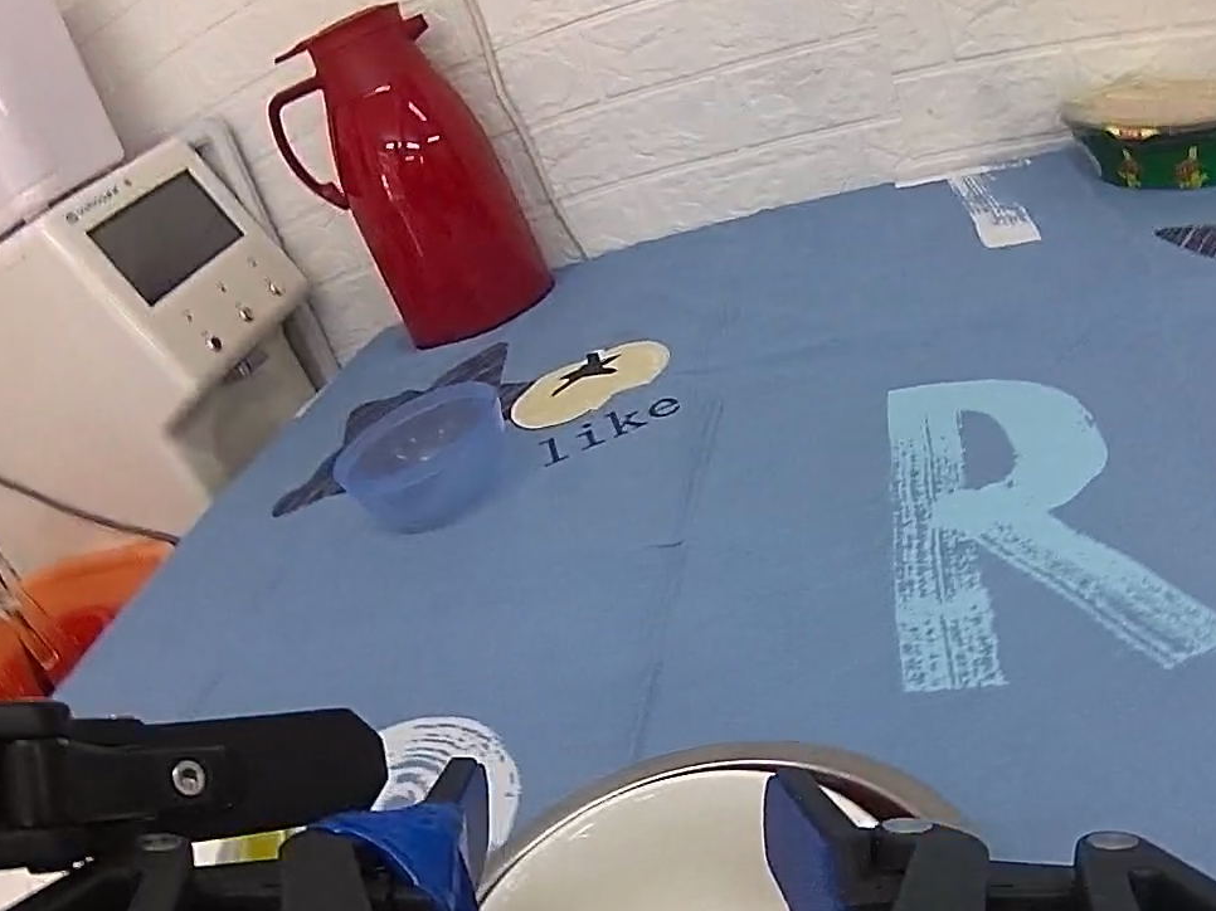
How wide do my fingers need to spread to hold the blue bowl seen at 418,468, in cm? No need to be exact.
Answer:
9 cm
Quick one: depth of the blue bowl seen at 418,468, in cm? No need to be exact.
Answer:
46 cm
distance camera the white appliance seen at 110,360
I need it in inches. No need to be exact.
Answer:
28 in
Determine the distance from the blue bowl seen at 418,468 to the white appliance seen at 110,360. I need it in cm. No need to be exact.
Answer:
44 cm
